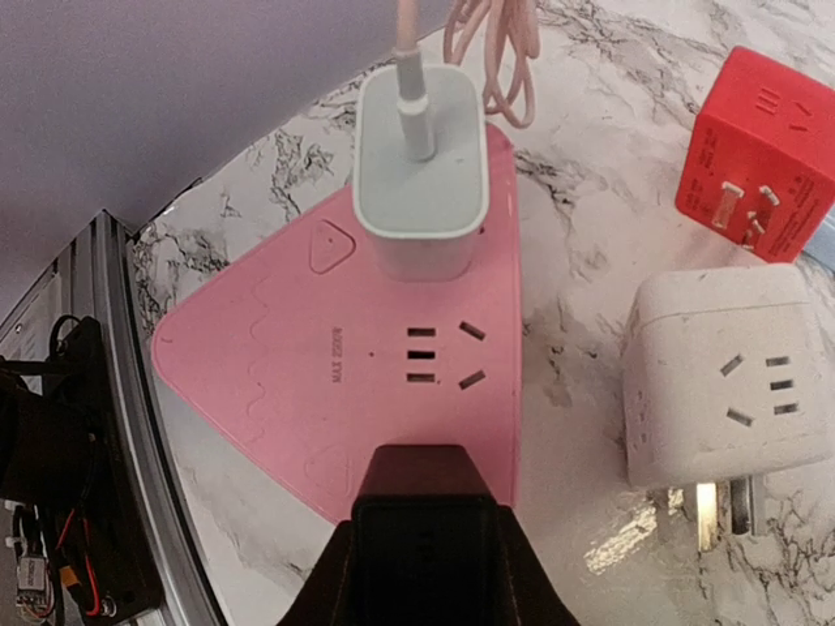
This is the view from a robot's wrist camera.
Panning a tight window horizontally from the white charger plug near 728,377 toward the pink power strip near 317,359: is that a pan to the left or right? -> left
Viewing the camera frame correctly, on which side of the gripper is the white charger plug near 728,377, right or left? -> right
Consider two statements: the red cube adapter near 758,181 is to the right of the white cube adapter near 422,209, and the red cube adapter near 758,181 is to the left of the white cube adapter near 422,209. Which statement holds, the second claim or the first claim? -> the first claim
Measuring the gap starting at the red cube adapter near 758,181 and ending at the gripper, which direction would the ruler point, from the camera's view, left or right? -> left
